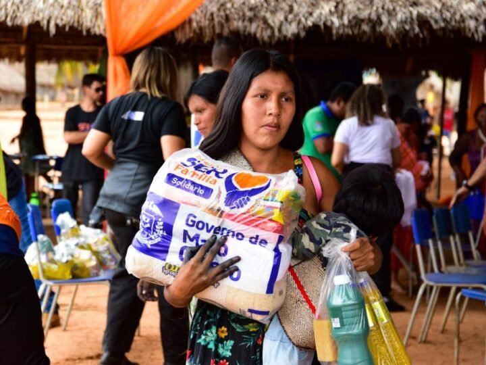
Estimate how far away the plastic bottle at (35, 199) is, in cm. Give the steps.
Endpoints: (34, 191), (34, 205)
Real span ≈ 11.7 cm
Span in the image = 205 − 191 = 14 px
Focal length ≈ 770 px
Distance from the camera = focal length × real span / span in the image = 770 × 11.7 / 14 = 643.5 cm
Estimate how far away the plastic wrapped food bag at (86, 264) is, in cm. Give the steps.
Endpoints: (84, 249), (84, 278)
Real span ≈ 19.7 cm
Span in the image = 278 − 249 = 29 px
Distance from the camera = focal length × real span / span in the image = 770 × 19.7 / 29 = 523.1 cm
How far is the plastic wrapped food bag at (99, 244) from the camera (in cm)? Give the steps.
Endpoints: (83, 225), (114, 268)
Real span ≈ 37.5 cm
Span in the image = √((114 − 83)² + (268 − 225)²) = 53 px
Distance from the camera = focal length × real span / span in the image = 770 × 37.5 / 53 = 544.8 cm
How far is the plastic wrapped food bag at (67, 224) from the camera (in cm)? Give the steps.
Endpoints: (63, 213), (69, 238)
Real span ≈ 18.0 cm
Span in the image = √((69 − 63)² + (238 − 213)²) = 26 px
Distance from the camera = focal length × real span / span in the image = 770 × 18.0 / 26 = 533.1 cm
